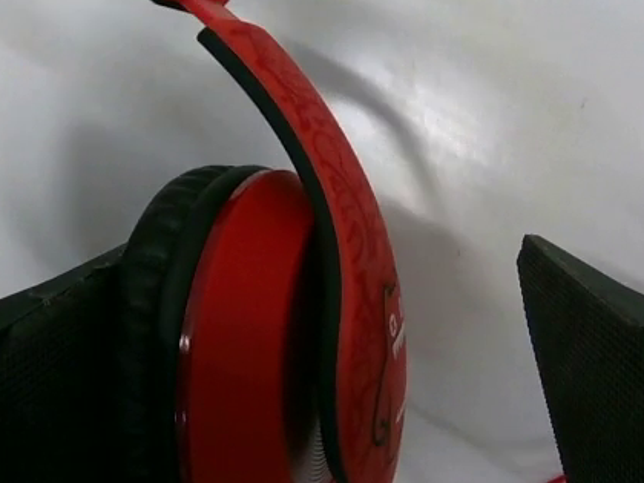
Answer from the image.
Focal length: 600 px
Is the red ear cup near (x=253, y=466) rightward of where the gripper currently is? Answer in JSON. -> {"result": false}
